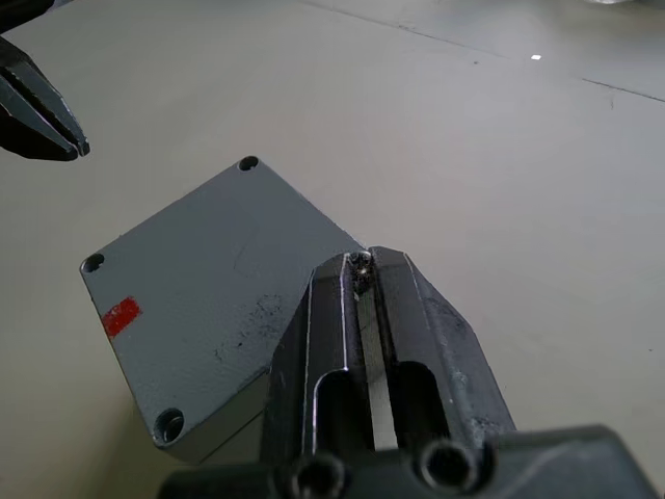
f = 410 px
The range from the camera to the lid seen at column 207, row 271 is 11.4 cm.
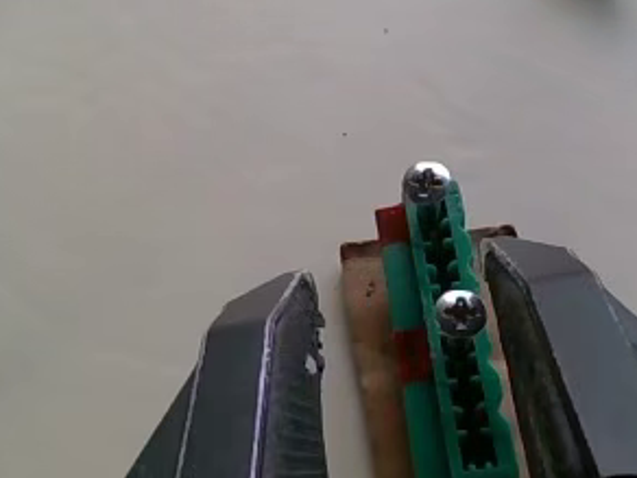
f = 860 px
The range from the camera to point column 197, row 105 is 14.4 cm.
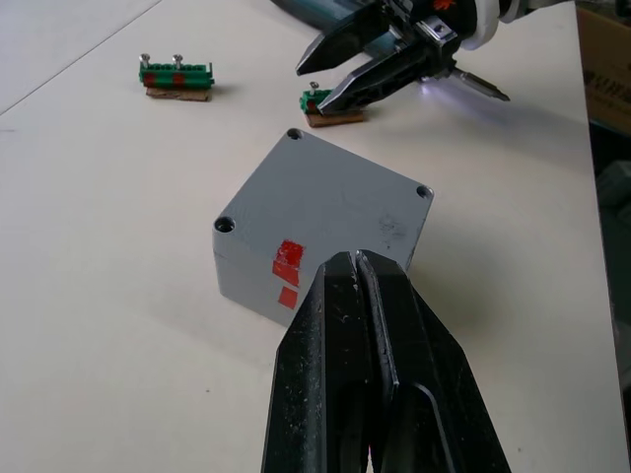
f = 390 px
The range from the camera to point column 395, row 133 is 27.7 cm.
